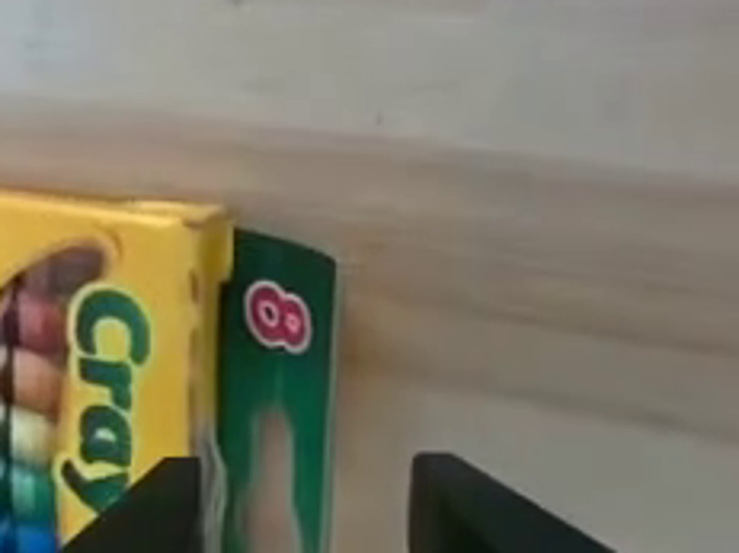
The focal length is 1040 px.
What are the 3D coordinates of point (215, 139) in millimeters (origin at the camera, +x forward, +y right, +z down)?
(120, -18, -16)

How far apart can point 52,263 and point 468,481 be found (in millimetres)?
54

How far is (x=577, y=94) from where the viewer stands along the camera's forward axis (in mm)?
107

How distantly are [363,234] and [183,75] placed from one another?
0.091 ft

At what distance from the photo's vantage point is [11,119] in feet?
0.42

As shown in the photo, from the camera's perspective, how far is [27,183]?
130 mm

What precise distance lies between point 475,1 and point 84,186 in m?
0.05

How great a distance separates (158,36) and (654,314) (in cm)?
6.2

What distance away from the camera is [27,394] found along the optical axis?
12.4cm

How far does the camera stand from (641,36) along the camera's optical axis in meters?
0.10

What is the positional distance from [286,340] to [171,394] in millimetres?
15

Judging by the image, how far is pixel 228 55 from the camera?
0.12m

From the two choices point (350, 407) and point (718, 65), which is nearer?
point (718, 65)

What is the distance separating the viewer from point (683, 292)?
108mm

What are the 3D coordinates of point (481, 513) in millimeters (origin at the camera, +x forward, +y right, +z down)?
(91, 9, 20)

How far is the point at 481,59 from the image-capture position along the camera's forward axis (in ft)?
0.36

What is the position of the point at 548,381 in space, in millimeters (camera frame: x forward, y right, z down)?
(115, 19, 11)

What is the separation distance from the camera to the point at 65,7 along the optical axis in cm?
12.3

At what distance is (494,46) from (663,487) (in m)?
0.05
